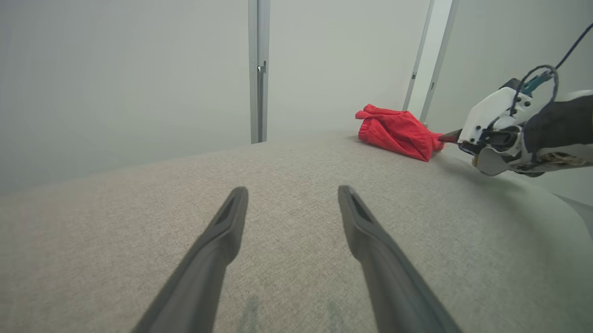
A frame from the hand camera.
<question>i need the depth for the garment near x=396, y=132
I need it in cm. Number only.</question>
<answer>39.5</answer>
<question>Tell me the distance from the viewpoint to point x=328, y=128. I need it in cm. Number only.</question>
<answer>96.5</answer>
<question>Tell me the distance from the camera to point x=520, y=237. I need it in cm. Number only.</question>
<answer>22.1</answer>
<question>From this vantage point, how far off is point x=385, y=214 (cm)? Number only.</question>
<answer>22.3</answer>
